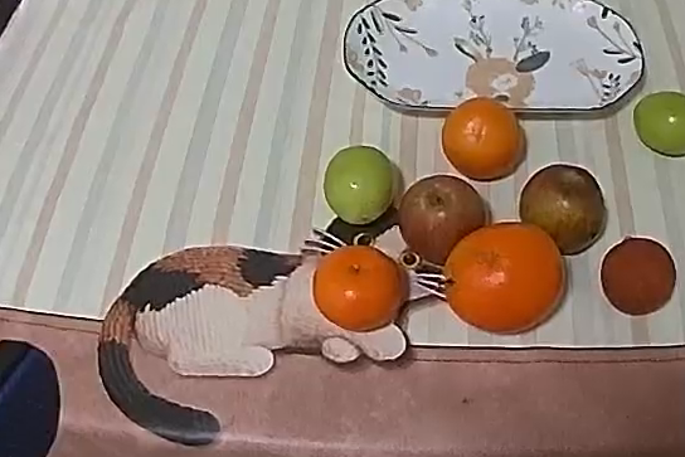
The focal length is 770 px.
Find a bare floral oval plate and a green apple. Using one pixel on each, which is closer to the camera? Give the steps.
Bare floral oval plate: at (569, 68), depth ≈ 71.3 cm
Green apple: at (362, 184), depth ≈ 58.9 cm
Depths: 58.9 < 71.3
Closer: green apple
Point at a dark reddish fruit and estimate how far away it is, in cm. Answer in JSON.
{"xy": [637, 276], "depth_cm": 53.0}
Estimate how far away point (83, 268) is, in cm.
59.2
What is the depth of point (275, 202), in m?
0.63
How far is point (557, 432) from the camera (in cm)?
49.2
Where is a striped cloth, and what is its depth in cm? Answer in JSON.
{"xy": [168, 120], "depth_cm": 69.8}
